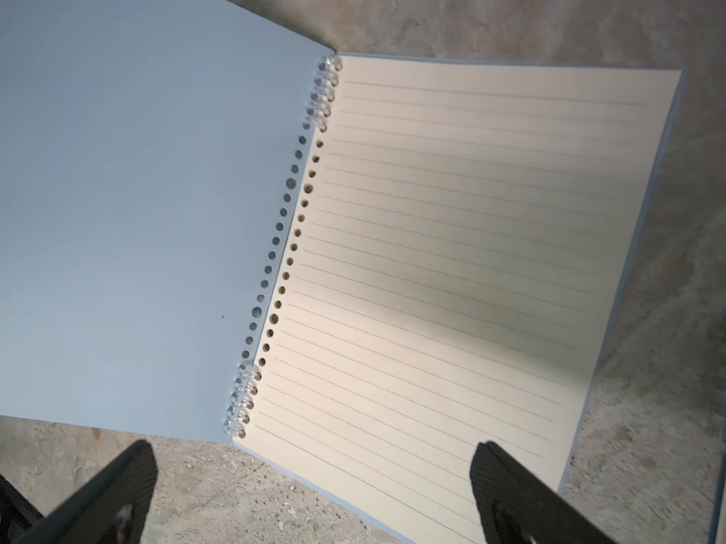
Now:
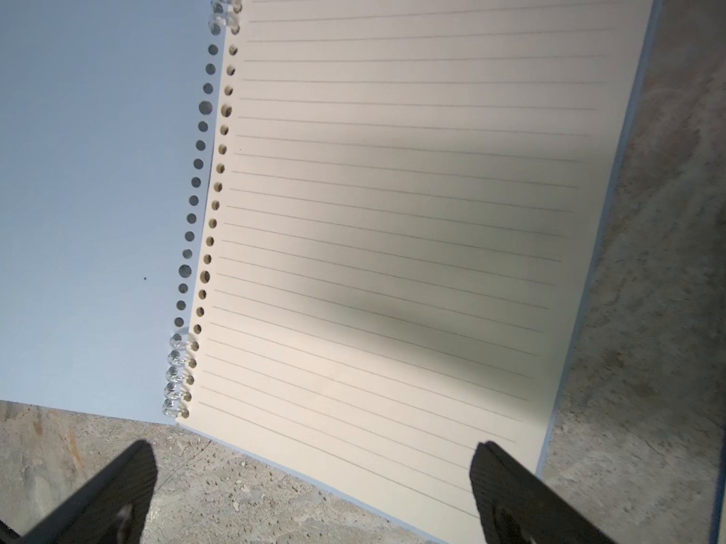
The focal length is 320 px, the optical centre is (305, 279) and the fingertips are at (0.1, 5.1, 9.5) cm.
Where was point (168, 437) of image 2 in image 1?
[223, 456]
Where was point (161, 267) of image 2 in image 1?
[237, 299]
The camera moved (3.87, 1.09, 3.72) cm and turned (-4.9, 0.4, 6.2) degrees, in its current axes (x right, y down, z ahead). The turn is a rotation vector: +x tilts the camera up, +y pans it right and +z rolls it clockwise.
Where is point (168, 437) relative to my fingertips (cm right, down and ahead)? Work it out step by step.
Same point in image 1: (223, 456)
Lens distortion: small
Corrected for the turn = (223, 456) rotated by (4.9, -0.4, -6.2) degrees = (242, 430)
Parallax in x = 242 - 168 = 74 px
Pixels from centre = 242 - 305 = -63 px
Depth = (focal length × move right - pixels from centre × move ahead) / parallax = (320 × 3.87 - (-63) × 3.72) / 74 = (1238.4 - (-234.36)) / 74 = 1472.76 / 74 = 19.9 cm
Right of the camera ≈ -8.5 cm
Down from the camera ≈ 9.2 cm
Offset = (right, down, depth) - fingertips = (-8.5, 9.2, 19.9) - (0.1, 5.1, 9.5) = (-8.6, 4.1, 10.4) cm
Between the fingers? no
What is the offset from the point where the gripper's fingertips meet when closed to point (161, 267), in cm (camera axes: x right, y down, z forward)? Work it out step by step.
Same point in image 1: (237, 299)
Lens distortion: small
Corrected for the turn = (237, 299) rotated by (4.9, -0.4, -6.2) degrees = (236, 279)
Parallax in x = 236 - 161 = 75 px
Pixels from centre = 236 - 305 = -69 px
Depth = (focal length × move right - pixels from centre × move ahead) / parallax = (320 × 3.87 - (-69) × 3.72) / 75 = (1238.4 - (-256.68)) / 75 = 1495.08 / 75 = 19.9 cm
Right of the camera = (x - centre x) × depth / focal length = (161 - 305) × 19.9 / 320 = -9.0 cm
Down from the camera = (y - centre y) × depth / focal length = (267 - 279) × 19.9 / 320 = -0.7 cm
Offset = (right, down, depth) - fingertips = (-9.0, -0.7, 19.9) - (0.1, 5.1, 9.5) = (-9.1, -5.8, 10.4) cm
Between the fingers? no
